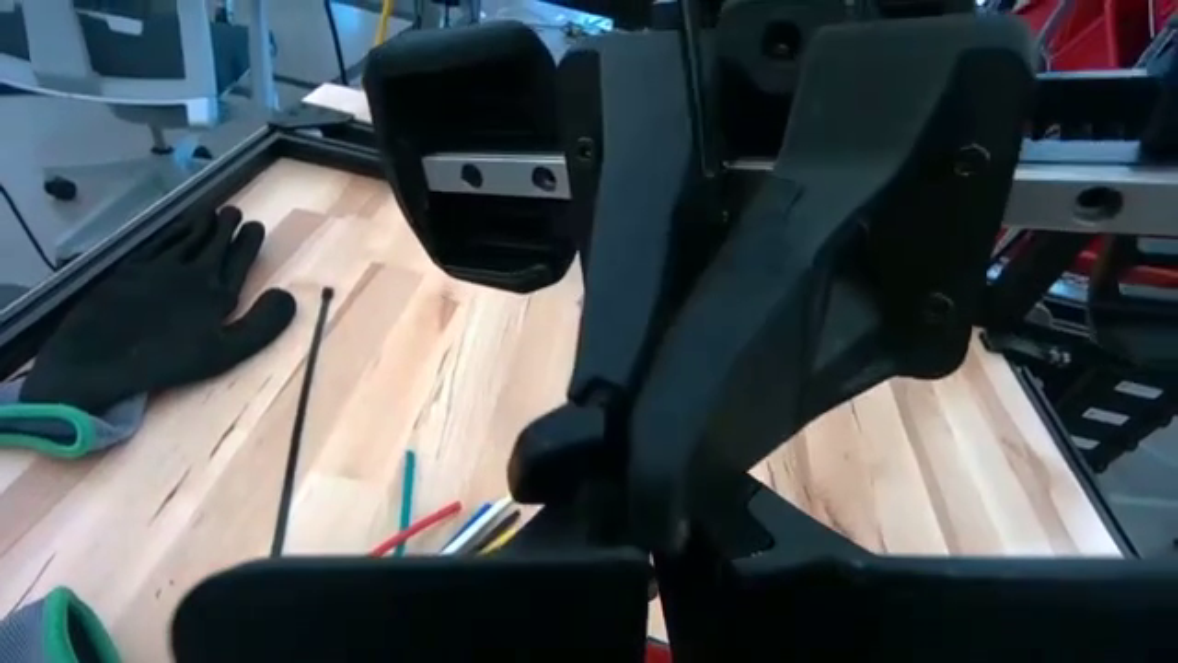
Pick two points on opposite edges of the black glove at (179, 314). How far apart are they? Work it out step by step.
Actual size ≈ 15.0 cm
Opposite edges: (55, 402), (252, 264)
Size in pixels = √((252 - 55)² + (402 - 264)²) = 241 px
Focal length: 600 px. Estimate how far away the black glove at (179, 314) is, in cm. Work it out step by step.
Depth = focal length · actual size / size in pixels = 600 · 15.0 / 241 = 37.3 cm
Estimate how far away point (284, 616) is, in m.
0.035
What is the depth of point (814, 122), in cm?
8.7
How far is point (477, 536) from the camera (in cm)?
32.7
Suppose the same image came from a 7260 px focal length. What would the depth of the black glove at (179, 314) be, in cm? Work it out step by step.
Depth = focal length · actual size / size in pixels = 7260 · 15.0 / 241 = 451.9 cm
